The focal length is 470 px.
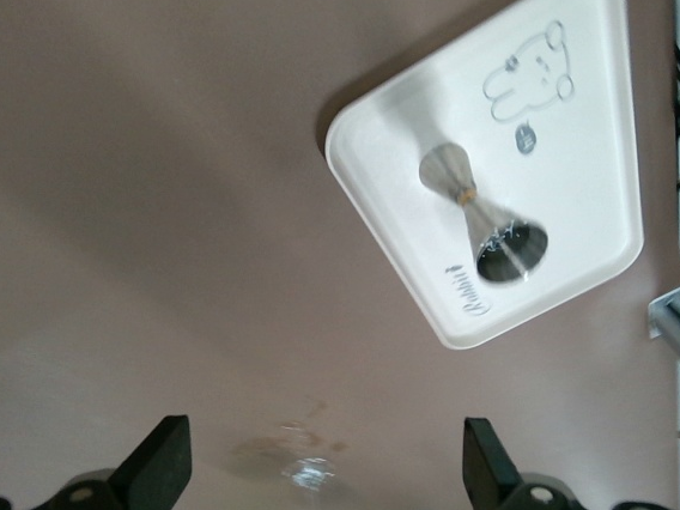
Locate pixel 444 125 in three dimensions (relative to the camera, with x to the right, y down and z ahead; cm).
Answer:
(7.7, -9.5, 34.1)

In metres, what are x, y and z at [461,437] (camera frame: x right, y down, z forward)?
(0.173, 0.260, 0.646)

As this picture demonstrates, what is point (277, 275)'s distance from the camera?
1.320 ft

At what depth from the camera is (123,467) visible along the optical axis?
0.386 ft

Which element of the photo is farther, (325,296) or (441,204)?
(325,296)

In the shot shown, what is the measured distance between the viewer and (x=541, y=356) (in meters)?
0.556

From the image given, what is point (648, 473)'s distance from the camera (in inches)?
34.82

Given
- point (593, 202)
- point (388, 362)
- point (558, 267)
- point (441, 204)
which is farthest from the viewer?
point (388, 362)

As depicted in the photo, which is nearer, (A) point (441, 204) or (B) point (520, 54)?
(B) point (520, 54)

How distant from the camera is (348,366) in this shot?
49.7cm

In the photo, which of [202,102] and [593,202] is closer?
[202,102]

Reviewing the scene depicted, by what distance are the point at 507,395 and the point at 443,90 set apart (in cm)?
43.1

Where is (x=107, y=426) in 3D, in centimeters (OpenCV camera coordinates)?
(-24.2, 17.9, 48.3)

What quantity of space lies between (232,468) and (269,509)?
0.139 metres

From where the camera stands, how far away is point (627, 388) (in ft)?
2.138

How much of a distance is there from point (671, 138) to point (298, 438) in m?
0.500

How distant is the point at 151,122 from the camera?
0.305 metres

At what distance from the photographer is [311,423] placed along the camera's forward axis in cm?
55.1

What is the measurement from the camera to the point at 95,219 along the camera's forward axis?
339 millimetres

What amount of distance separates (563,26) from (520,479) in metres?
0.310

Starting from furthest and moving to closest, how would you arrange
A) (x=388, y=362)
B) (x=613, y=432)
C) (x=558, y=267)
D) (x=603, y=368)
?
(x=613, y=432)
(x=603, y=368)
(x=388, y=362)
(x=558, y=267)

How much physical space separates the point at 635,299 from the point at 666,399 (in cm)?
30.2

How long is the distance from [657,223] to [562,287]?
11.0 cm
